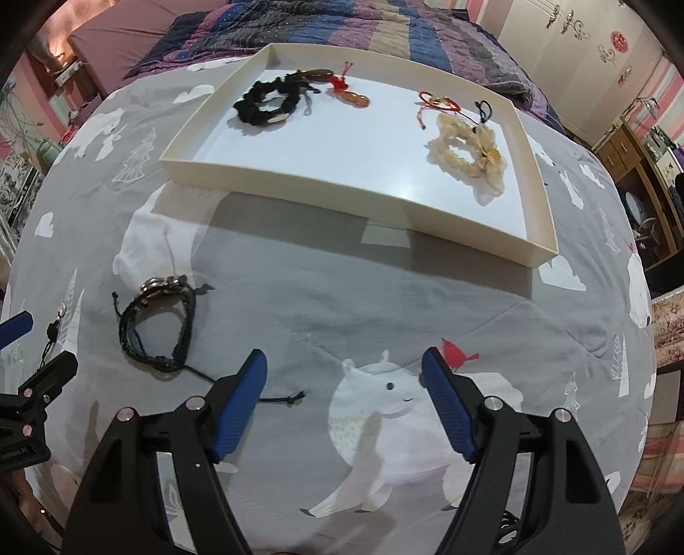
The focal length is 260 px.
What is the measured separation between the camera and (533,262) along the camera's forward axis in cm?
17.9

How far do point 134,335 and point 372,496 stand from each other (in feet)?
0.647

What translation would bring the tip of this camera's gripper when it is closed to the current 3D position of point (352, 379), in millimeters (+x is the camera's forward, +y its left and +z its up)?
(23, -5, -24)

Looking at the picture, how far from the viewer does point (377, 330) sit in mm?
163

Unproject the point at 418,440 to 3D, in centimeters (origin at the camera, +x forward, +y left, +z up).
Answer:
(14.2, -4.9, -10.3)

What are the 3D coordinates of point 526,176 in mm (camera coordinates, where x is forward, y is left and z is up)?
(208, -190, 108)

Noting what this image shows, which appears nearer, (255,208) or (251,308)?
(251,308)

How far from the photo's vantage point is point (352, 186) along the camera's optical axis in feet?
0.506

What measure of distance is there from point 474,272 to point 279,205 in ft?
0.506

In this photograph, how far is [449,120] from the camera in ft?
0.670

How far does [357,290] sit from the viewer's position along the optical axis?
0.170 meters

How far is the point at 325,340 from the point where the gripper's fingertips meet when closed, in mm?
31

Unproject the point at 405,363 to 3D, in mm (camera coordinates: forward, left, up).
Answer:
(158, -39, -53)

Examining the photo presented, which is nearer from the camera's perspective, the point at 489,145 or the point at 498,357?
the point at 498,357

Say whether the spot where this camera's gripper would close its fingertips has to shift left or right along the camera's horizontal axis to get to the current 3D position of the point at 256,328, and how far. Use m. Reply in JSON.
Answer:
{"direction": "left", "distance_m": 0.055}

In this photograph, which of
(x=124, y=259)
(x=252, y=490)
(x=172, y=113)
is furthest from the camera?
(x=172, y=113)

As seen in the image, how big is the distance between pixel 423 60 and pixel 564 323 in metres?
1.010

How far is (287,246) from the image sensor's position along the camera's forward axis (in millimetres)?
176

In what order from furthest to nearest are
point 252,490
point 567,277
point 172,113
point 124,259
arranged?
point 172,113, point 567,277, point 124,259, point 252,490

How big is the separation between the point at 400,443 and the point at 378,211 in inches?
6.09

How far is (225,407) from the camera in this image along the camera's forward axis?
0.066 metres

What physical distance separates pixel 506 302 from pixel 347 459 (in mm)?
161

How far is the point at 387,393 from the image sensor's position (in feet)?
0.494

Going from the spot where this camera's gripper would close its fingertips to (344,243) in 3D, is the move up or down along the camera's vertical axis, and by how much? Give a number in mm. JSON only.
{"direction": "up", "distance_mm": 62}

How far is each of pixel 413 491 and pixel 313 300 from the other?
0.487 ft

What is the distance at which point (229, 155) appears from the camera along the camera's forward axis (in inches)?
7.82
